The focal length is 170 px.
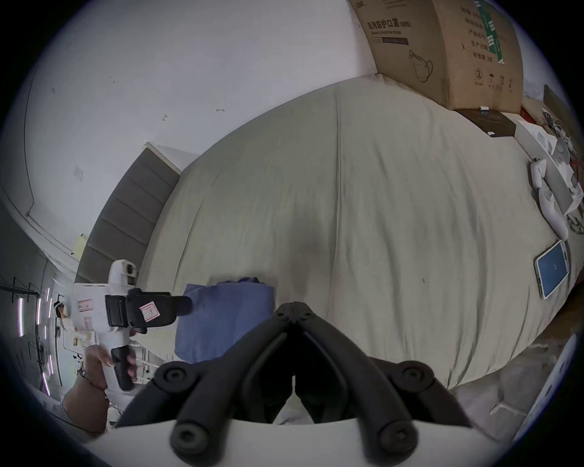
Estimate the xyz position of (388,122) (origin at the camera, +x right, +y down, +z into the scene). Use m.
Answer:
(0.262, -0.302, 0.356)

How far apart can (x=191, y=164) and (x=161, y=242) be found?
2.219 ft

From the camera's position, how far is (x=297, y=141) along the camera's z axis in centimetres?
48.3

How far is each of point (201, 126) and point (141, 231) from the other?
743 mm

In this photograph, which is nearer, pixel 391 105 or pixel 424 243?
pixel 424 243

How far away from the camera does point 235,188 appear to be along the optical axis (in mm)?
506

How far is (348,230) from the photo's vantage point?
27.4 cm

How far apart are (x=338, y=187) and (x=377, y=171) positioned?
0.287ft

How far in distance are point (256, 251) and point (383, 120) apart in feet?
1.571

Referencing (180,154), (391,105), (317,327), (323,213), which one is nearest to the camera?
(317,327)

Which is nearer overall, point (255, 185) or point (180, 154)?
point (255, 185)

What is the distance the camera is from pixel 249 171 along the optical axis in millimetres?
518

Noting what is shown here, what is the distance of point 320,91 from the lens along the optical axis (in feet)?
2.213

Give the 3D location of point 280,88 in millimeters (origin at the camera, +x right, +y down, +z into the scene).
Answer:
(-60, -798, 724)

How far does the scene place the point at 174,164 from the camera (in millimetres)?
1068

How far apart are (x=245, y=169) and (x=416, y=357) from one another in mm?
635

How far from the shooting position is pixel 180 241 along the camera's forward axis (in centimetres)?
53.7

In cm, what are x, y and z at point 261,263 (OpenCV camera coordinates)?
(-5.8, 5.6, 32.3)

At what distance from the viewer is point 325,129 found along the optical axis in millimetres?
454

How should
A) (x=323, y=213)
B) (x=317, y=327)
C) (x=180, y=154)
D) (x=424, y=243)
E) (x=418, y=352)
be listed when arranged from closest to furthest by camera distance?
(x=317, y=327)
(x=418, y=352)
(x=424, y=243)
(x=323, y=213)
(x=180, y=154)

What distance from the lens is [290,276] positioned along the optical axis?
282 millimetres

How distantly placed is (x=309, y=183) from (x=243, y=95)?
32.58 inches

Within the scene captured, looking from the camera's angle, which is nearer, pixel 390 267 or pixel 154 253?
pixel 390 267
